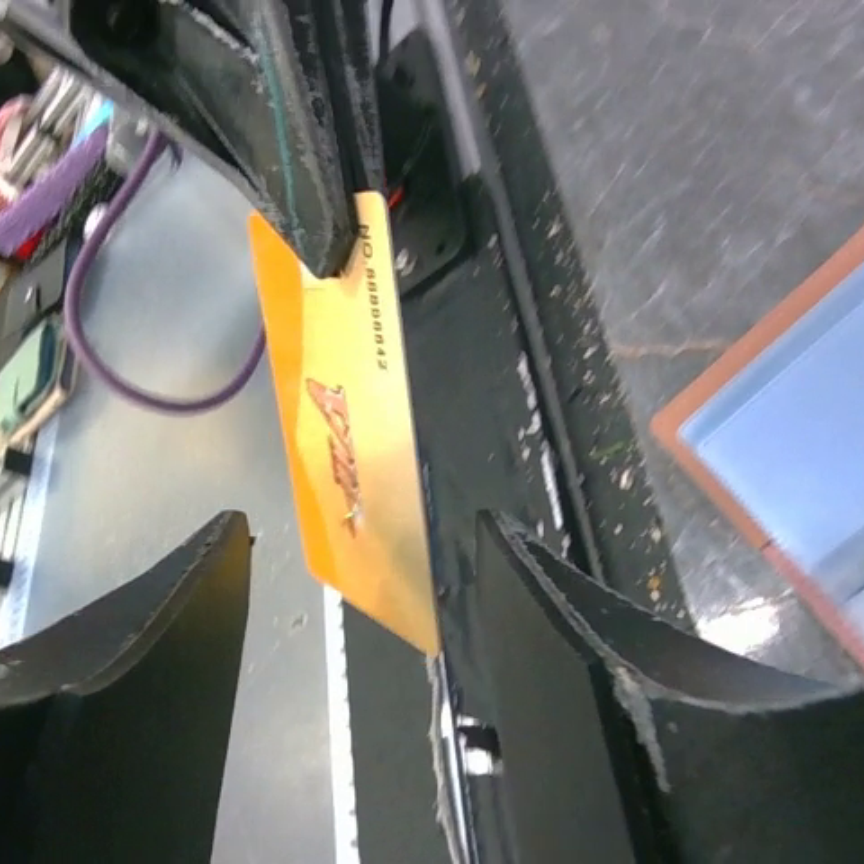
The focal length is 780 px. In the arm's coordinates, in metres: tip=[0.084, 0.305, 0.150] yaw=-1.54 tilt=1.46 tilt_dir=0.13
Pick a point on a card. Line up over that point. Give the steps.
Card: at (357, 450)
Spot straight below the gripper: (366, 525)
Error right in the picture ≈ 0.004 m
Error up in the picture ≈ 0.011 m
Picture right, in the arm's axes = (cos(yaw), sin(yaw)) = (cos(-1.54), sin(-1.54)) = (0.031, -1.000)
Picture up, in the arm's axes = (-sin(yaw), cos(yaw)) = (1.000, 0.031)
Move = error right × picture right + error up × picture up = 0.004 × (0.031, -1.000) + 0.011 × (1.000, 0.031) = (0.011, -0.004) m
Goal = tip + move = (0.084, 0.305) + (0.011, -0.004) = (0.095, 0.301) m
Length of the move = √(0.011² + (-0.004)²) = 0.012 m
Lined up before the move (within 0.02 m)? 0.012 < 0.02, so yes
